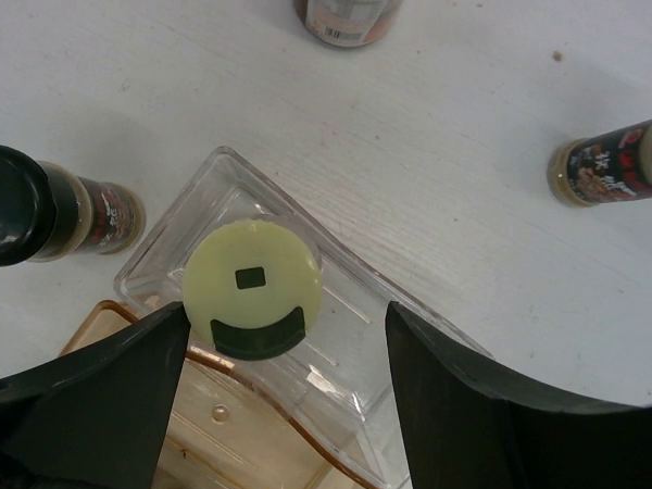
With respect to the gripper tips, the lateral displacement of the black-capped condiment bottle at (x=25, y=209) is 8.5 centimeters left.
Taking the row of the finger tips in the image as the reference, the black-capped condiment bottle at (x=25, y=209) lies above it.
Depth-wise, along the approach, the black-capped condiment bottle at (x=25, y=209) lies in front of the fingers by 2.0 centimeters.
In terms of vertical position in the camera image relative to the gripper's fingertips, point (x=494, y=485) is further down.
